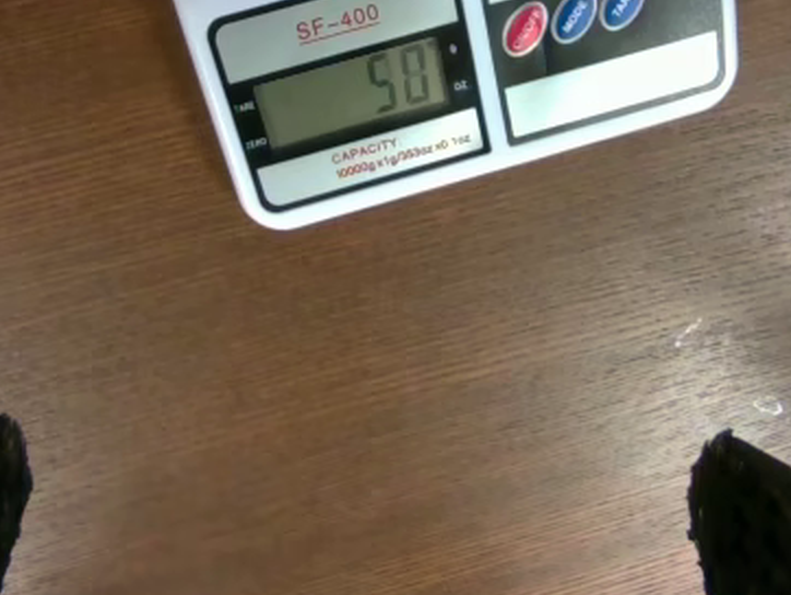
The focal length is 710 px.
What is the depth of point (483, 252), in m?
0.230
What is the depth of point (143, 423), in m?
0.230
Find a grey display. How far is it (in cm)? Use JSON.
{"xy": [383, 84], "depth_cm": 19.6}
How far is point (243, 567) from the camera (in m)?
0.246
